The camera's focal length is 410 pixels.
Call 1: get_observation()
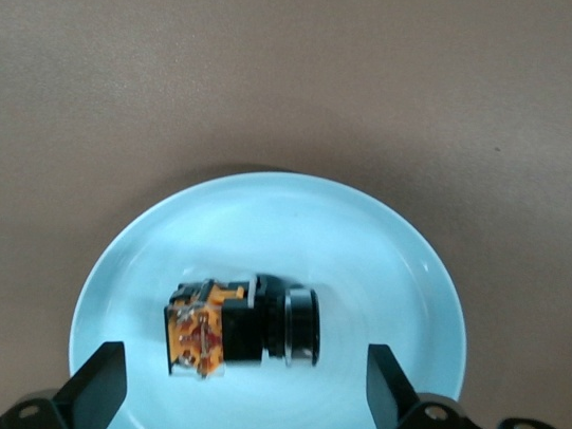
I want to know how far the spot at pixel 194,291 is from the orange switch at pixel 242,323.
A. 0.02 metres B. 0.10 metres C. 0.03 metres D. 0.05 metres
C. 0.03 metres
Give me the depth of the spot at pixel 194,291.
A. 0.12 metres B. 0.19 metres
B. 0.19 metres
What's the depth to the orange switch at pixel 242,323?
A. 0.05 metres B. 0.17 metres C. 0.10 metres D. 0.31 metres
B. 0.17 metres
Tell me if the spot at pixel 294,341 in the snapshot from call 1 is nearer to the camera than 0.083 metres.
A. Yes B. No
B. No
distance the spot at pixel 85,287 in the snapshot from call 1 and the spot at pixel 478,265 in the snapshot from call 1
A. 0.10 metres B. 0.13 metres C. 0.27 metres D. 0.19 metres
D. 0.19 metres
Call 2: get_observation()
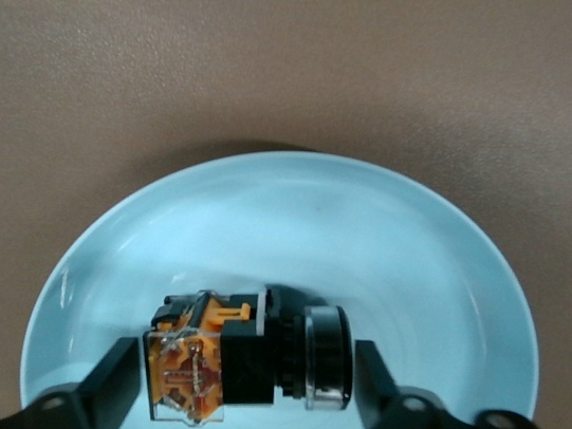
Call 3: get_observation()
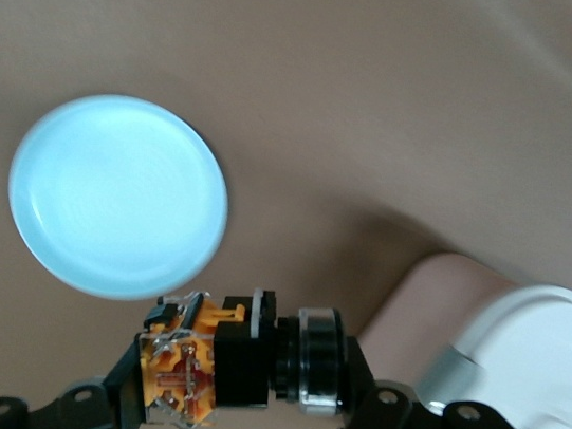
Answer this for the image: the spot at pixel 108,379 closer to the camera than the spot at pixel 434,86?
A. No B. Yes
B. Yes
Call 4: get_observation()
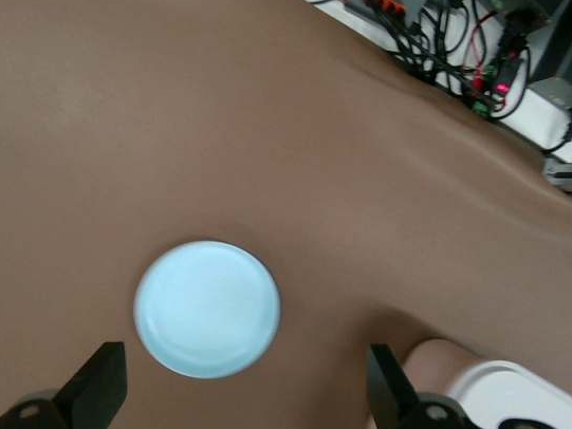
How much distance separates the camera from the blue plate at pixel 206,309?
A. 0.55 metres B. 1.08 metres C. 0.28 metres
A. 0.55 metres
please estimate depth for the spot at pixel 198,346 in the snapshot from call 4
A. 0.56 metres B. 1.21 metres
A. 0.56 metres
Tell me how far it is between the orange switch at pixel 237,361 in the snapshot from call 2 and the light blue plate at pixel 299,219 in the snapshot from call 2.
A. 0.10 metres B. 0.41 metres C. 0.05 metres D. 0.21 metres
C. 0.05 metres
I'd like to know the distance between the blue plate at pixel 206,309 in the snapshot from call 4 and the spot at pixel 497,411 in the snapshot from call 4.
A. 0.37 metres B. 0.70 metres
A. 0.37 metres
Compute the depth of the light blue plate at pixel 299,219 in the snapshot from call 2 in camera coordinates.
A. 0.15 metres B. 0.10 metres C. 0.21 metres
A. 0.15 metres
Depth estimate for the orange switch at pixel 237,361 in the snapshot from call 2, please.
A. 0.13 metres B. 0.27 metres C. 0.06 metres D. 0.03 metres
A. 0.13 metres
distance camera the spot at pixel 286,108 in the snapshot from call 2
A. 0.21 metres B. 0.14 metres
B. 0.14 metres
